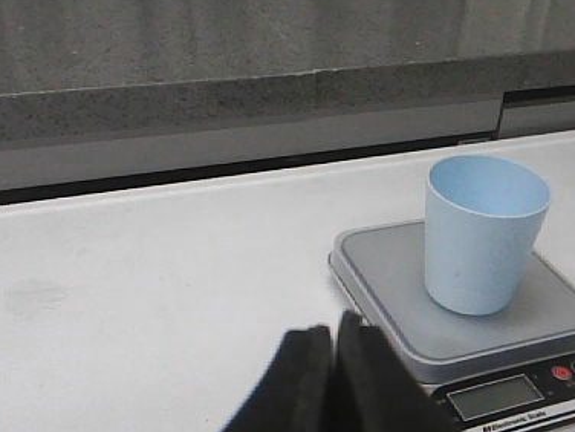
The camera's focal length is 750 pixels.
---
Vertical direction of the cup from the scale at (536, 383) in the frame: up
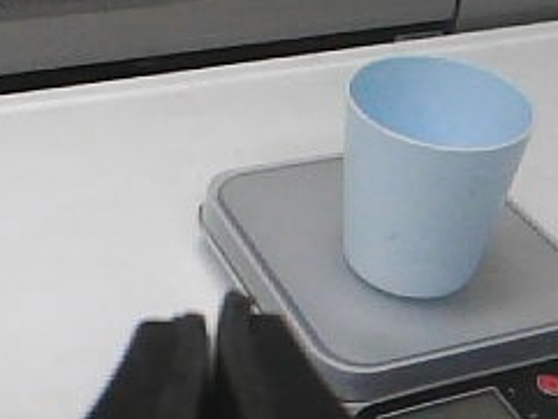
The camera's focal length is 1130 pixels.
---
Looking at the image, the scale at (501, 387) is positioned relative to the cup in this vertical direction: down.
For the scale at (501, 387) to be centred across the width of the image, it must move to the left.
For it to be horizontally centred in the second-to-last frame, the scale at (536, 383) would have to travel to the left.
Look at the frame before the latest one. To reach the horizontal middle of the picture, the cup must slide left.
